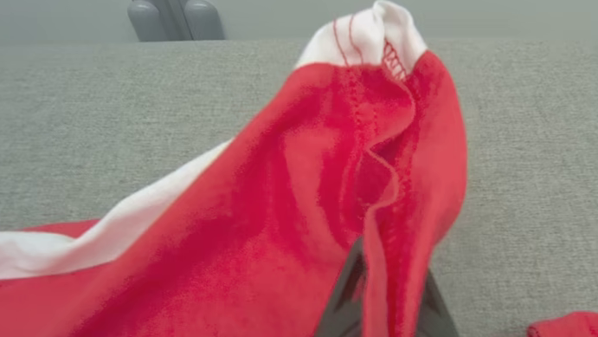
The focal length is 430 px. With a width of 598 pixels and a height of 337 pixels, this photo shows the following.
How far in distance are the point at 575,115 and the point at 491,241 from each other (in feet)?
0.345

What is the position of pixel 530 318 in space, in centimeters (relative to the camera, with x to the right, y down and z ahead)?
(8.8, 5.7, 14.8)

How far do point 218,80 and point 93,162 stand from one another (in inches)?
3.22

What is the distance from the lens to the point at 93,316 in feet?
0.450

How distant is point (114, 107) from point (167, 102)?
0.027 m

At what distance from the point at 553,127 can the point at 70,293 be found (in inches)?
9.06

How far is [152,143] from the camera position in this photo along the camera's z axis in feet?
0.740

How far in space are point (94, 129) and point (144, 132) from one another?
0.026 meters

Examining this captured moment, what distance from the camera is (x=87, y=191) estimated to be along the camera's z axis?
0.679 ft

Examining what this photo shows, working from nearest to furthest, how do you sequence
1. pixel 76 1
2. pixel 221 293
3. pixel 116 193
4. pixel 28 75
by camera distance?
1. pixel 221 293
2. pixel 116 193
3. pixel 28 75
4. pixel 76 1

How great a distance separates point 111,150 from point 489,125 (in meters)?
0.192

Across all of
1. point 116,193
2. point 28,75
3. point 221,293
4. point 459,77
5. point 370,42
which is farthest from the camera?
point 28,75

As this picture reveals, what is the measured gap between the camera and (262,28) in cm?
58.7

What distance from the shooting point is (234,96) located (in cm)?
24.8

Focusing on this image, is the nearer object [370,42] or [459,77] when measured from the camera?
[370,42]

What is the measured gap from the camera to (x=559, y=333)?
12.0cm

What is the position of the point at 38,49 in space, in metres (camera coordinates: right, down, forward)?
(-0.162, -0.074, 0.301)

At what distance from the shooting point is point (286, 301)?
0.139 m

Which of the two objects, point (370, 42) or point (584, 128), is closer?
point (370, 42)

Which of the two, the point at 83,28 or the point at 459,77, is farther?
the point at 83,28

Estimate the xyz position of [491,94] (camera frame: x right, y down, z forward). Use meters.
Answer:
(0.110, -0.043, 0.236)

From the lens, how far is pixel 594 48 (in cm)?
26.9

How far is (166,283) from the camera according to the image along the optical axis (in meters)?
0.144
